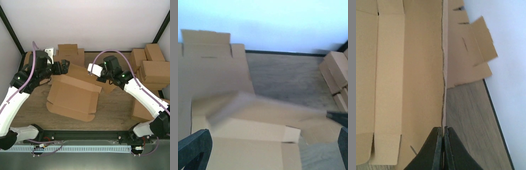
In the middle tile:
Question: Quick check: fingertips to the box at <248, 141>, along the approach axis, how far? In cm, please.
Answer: 24.8 centimeters more.

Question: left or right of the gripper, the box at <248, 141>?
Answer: left

